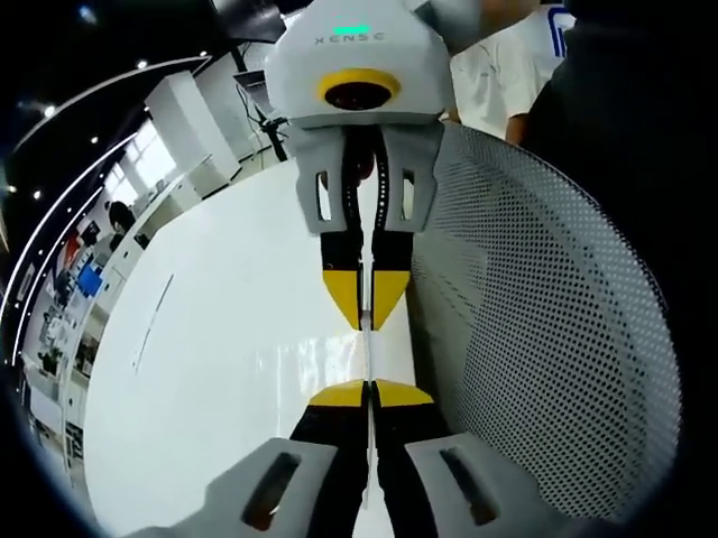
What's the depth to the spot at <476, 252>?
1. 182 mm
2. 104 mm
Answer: 1.
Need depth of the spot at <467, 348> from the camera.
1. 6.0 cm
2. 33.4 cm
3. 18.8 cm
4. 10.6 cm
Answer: 3.
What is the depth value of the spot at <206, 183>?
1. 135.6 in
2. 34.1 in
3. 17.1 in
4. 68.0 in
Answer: 1.
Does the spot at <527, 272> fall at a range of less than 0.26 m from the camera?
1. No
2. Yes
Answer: 2.
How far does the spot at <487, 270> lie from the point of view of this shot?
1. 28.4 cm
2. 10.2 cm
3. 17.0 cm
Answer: 3.
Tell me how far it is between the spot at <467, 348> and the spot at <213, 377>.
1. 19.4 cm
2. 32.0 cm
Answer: 2.
